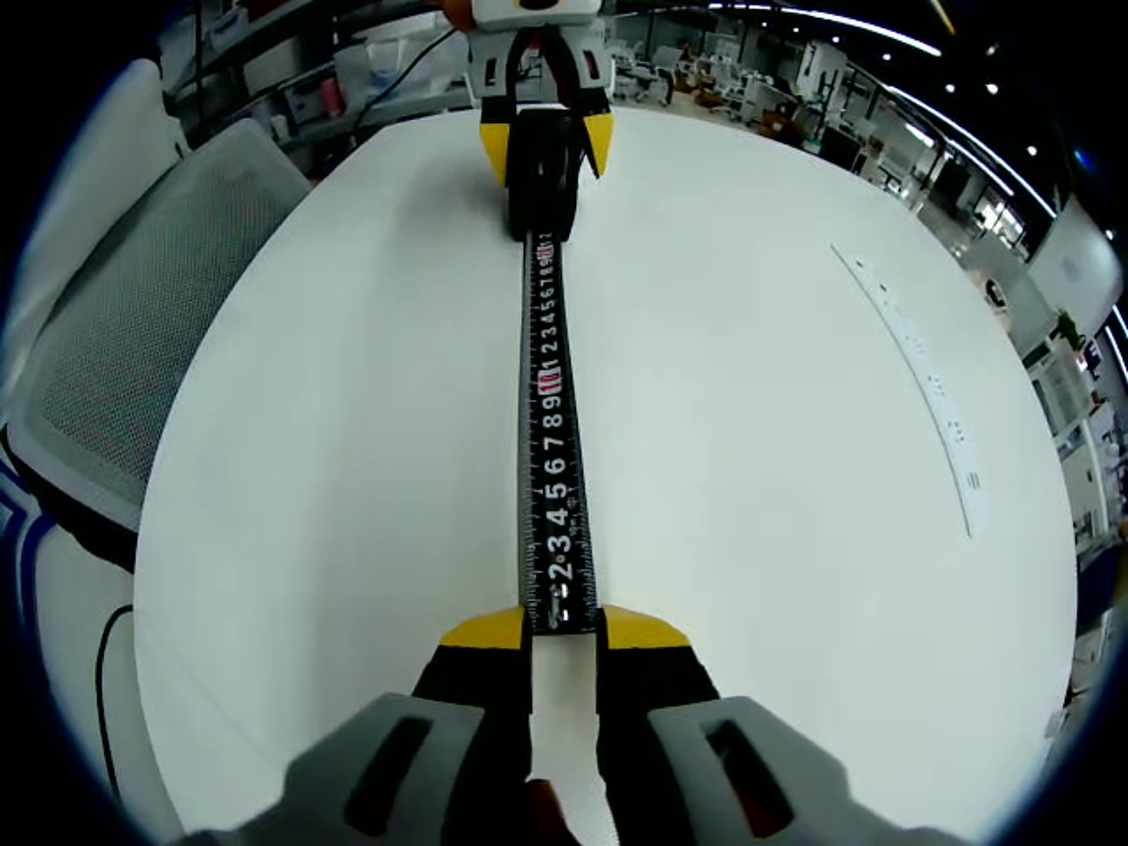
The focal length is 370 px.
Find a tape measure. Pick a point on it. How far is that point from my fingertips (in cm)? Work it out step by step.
Where the fingertips would meet: at (581, 604), depth ≈ 12.5 cm
Tape measure: at (557, 571), depth ≈ 11.8 cm
Ahead = object depth - fingertip depth = 11.8 - 12.5 = -0.7 cm
Right of the fingertips ≈ -0.8 cm
Down from the fingertips ≈ -1.6 cm
Distance = √(ahead² + right² + down²) = √((-0.7)² + (-0.8)² + (-1.6)²) = 1.9 cm
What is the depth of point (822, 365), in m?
0.192
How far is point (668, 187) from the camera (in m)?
0.284
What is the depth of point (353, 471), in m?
0.147
